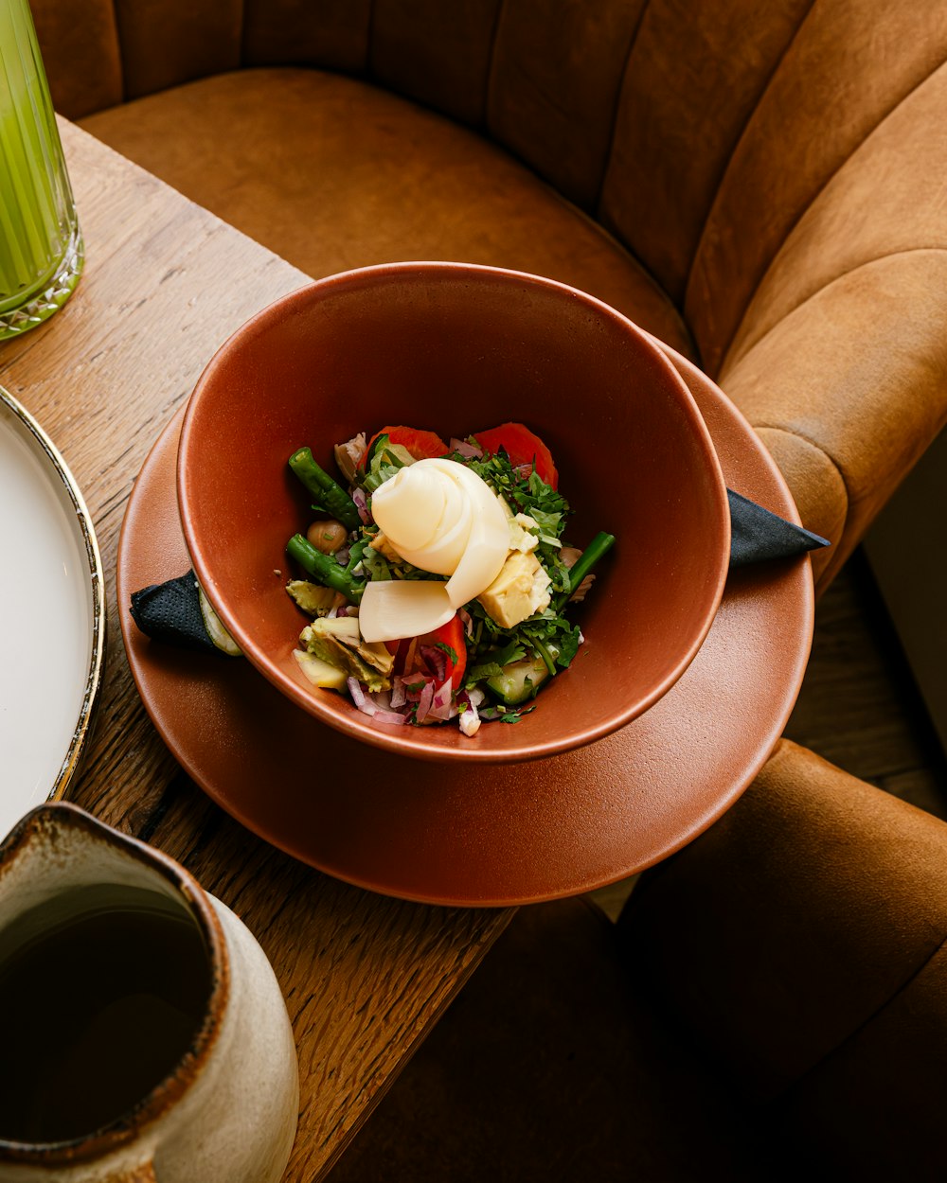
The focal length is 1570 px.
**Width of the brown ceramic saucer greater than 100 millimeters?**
Yep

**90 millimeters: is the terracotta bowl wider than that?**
Yep

